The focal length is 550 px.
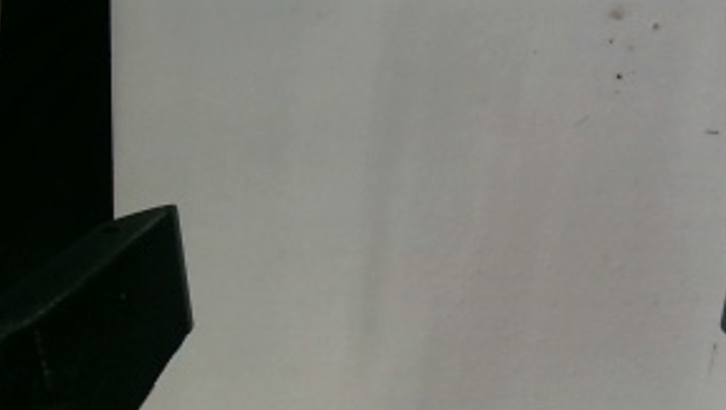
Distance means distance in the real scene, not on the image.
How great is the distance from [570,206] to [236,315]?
0.135 metres

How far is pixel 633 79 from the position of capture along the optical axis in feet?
0.630

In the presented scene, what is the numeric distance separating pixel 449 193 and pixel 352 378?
0.273 feet

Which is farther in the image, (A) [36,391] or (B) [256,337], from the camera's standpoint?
(B) [256,337]

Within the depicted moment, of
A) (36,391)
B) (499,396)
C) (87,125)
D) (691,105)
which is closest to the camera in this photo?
(36,391)

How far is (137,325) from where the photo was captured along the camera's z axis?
81mm

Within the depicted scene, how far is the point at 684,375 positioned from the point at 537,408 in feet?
0.195

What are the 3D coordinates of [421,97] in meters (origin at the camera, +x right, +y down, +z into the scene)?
(0.022, -0.039, 0.200)

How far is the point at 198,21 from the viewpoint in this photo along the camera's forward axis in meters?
0.202

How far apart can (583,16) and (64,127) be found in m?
0.260

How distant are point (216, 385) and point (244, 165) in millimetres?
90

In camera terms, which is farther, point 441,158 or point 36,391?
point 441,158

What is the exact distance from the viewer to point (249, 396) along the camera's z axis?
8.89 inches

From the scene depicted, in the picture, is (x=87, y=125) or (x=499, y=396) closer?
(x=499, y=396)

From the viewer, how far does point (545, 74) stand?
0.638 ft

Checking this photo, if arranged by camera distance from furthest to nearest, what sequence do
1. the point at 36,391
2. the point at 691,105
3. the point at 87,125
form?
1. the point at 87,125
2. the point at 691,105
3. the point at 36,391

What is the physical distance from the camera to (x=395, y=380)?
220mm

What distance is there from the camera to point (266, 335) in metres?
0.221

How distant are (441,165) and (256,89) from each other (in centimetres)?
7.4

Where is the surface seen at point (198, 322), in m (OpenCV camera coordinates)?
(-0.064, 0.046, 0.222)

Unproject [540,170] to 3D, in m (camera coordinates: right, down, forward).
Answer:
(0.066, -0.013, 0.201)

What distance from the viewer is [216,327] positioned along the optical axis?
0.222 m

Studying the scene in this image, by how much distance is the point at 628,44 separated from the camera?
0.624ft
